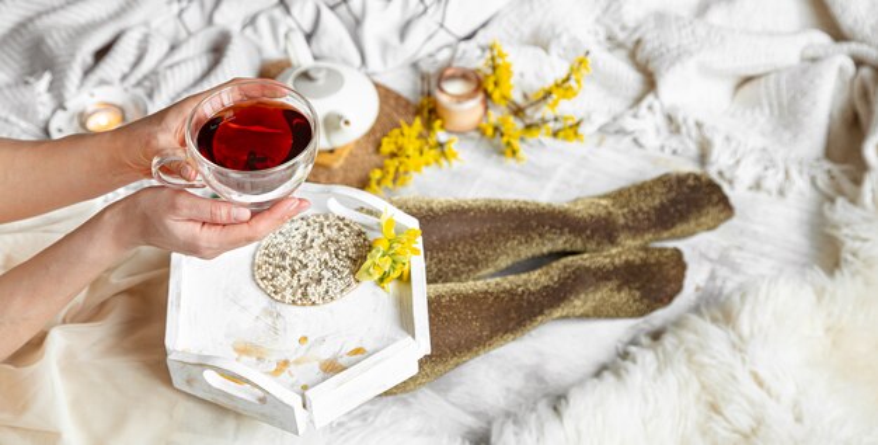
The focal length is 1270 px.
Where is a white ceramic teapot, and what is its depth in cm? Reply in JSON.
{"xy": [331, 93], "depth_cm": 164.2}
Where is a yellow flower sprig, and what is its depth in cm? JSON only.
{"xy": [523, 114], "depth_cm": 176.8}
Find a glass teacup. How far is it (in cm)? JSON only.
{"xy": [251, 162], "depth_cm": 116.0}
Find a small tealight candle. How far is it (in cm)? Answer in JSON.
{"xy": [460, 98], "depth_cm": 170.9}
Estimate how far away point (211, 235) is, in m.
1.19
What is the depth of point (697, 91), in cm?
177.9
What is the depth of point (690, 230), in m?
1.65
